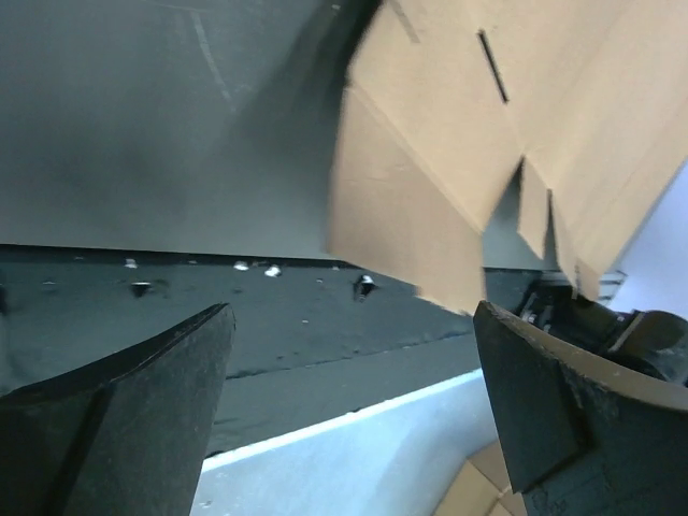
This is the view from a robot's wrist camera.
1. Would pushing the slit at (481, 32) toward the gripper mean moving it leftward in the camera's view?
Yes
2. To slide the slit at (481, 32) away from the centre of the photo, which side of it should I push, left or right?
Left
